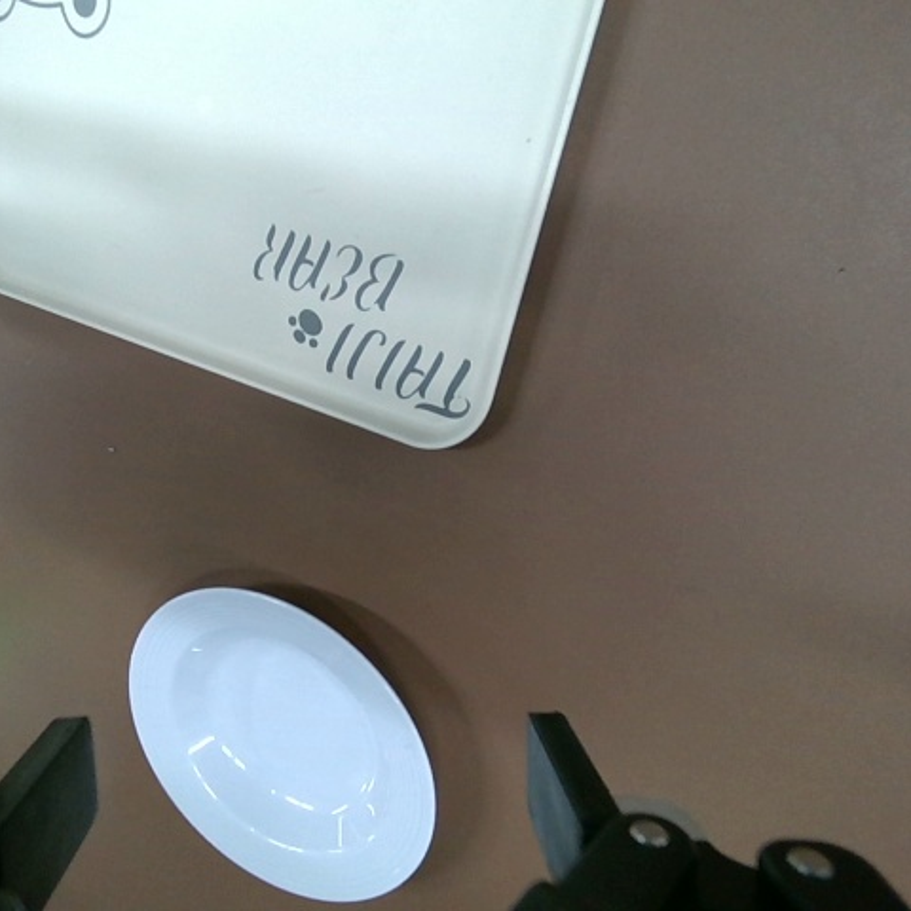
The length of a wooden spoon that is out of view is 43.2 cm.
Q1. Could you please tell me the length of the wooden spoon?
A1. 43.2 cm

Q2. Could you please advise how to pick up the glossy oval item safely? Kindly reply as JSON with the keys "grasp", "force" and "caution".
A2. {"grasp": "hold it by the rim", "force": "gentle but firm", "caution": "the smooth surface may be slippery, so lift slowly and avoid knocking it"}

Q3. How far sideways must you move the gripper to be aligned with the plate at pixel column 281, row 762?
A3. 3.8 centimetres left, approximately.

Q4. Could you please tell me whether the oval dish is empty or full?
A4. It is empty

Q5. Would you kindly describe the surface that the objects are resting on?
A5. The objects are resting on a plain, smooth brown surface.

